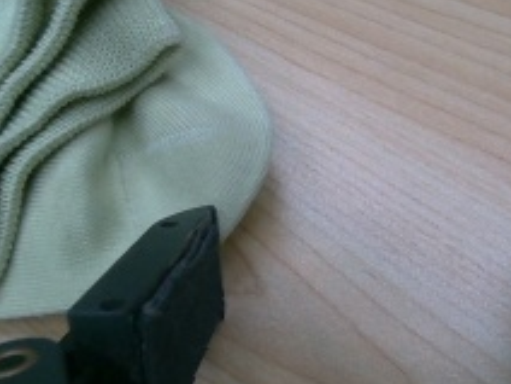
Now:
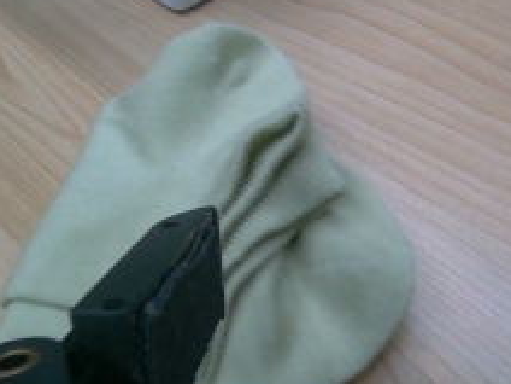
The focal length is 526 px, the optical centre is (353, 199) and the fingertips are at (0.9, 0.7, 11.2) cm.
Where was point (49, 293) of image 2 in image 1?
out of view
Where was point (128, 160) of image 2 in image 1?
out of view
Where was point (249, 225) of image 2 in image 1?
[48, 86]
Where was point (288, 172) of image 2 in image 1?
[101, 19]
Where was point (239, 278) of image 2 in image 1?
[35, 153]
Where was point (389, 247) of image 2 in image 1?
[240, 112]
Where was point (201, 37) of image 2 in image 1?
out of view
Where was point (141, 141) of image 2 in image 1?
out of view
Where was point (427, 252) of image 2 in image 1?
[303, 128]
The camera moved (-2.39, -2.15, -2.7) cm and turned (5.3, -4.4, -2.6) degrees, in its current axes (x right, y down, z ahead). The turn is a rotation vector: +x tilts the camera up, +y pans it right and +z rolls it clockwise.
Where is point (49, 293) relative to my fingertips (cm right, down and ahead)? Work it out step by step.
In image 1: out of view, so can't triangulate
Depth by eye ≈ 13.1 cm
Right of the camera = (x - centre x) · depth / focal length = (49 - 353) · 13.1 / 526 = -7.6 cm
Down from the camera = (y - centre y) · depth / focal length = (293 - 199) · 13.1 / 526 = 2.3 cm
Offset = (right, down, depth) - fingertips = (-7.6, 2.3, 13.1) - (0.9, 0.7, 11.2) = (-8.5, 1.6, 1.9) cm
Is that point where the fingertips would close? no
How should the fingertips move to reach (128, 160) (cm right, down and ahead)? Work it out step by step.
In image 1: out of view, so can't triangulate
Depth by eye ≈ 16.0 cm
Right of the camera = (x - centre x) · depth / focal length = (128 - 353) · 16.0 / 526 = -6.8 cm
Down from the camera = (y - centre y) · depth / focal length = (160 - 199) · 16.0 / 526 = -1.2 cm
Offset = (right, down, depth) - fingertips = (-6.8, -1.2, 16.0) - (0.9, 0.7, 11.2) = (-7.7, -1.9, 4.8) cm
Is that point where the fingertips would close? no
